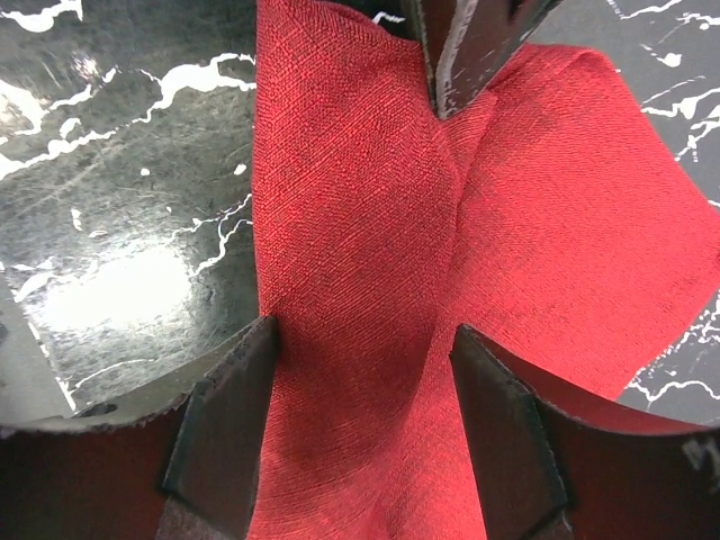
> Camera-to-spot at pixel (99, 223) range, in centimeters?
~14.3 cm
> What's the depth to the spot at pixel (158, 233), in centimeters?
~14.8 cm
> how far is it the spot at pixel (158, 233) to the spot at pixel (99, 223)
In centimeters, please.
~1.8 cm
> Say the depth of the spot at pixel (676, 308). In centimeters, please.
~20.3 cm
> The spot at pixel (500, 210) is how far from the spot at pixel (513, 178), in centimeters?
~1.3 cm
